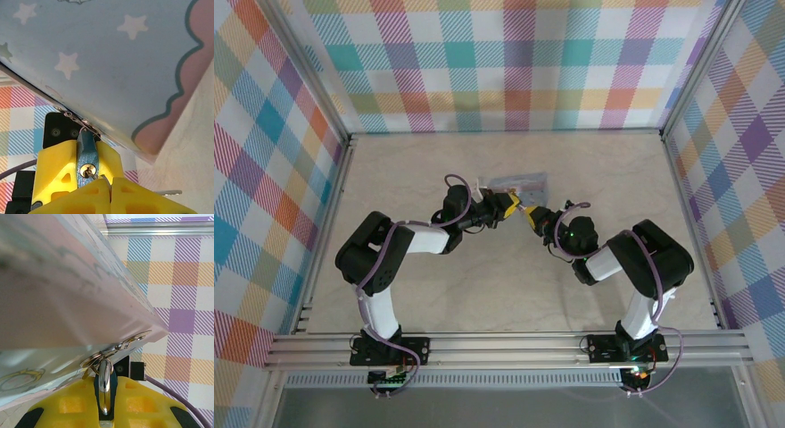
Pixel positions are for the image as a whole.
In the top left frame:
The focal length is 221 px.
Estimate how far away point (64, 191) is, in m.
0.121
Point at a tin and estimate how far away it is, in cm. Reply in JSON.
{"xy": [114, 45], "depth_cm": 5.1}
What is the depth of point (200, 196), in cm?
26.7
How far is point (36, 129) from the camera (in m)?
0.795
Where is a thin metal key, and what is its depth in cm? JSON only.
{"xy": [91, 175], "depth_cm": 11.3}
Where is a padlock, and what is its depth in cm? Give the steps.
Location: (88, 157)
Edges: (78, 158), (98, 159)
Span in pixels = √((98 − 78)² + (159 − 158)²) = 20 px
True span ≈ 1.0 cm
Depth = focal length × true span ÷ span in pixels = 221 × 1.0 ÷ 20 = 11.1 cm
